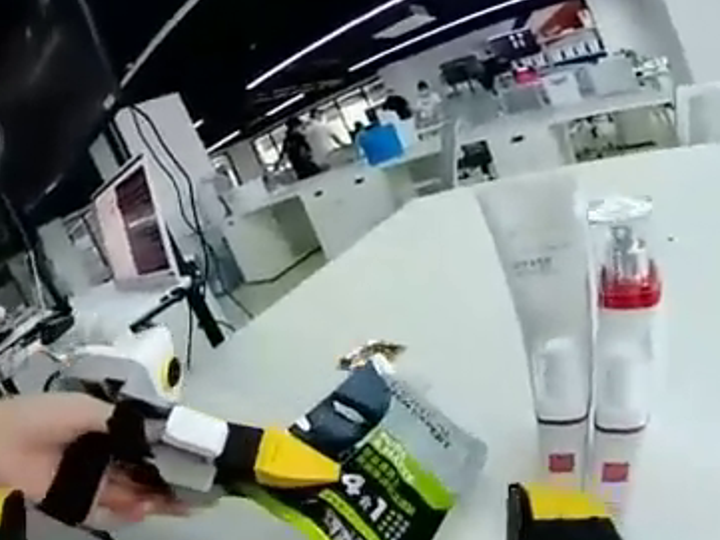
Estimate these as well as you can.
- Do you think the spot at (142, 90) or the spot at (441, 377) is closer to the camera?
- Should be the spot at (441, 377).
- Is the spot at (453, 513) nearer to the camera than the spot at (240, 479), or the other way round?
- The nearer one is the spot at (240, 479).
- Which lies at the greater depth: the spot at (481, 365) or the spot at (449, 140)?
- The farther one is the spot at (449, 140).
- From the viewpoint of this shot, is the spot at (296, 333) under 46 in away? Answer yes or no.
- yes
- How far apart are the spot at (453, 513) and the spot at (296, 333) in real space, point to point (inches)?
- ~17.4 in
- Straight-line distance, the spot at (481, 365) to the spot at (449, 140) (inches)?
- Just about 80.1 in.
